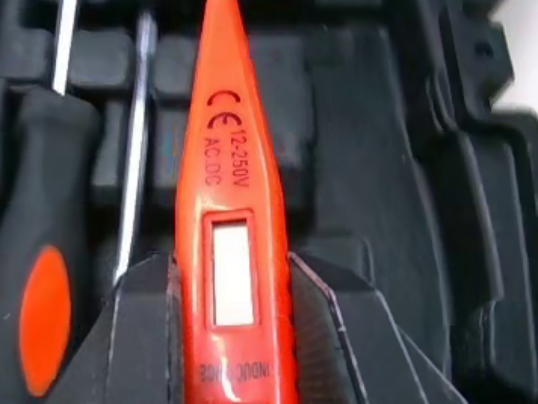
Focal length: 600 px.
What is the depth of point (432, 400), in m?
0.062
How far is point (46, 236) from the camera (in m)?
0.138
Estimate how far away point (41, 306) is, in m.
0.131
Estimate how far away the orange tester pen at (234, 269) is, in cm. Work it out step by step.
Actual span: about 1.7 cm
Edges: (178, 271), (290, 268)
Span in pixels = sqrt((290 - 178)^2 + (271 - 268)^2) = 112 px
Distance from the camera = focal length * actual span / span in pixels = 600 * 1.7 / 112 = 9.1 cm
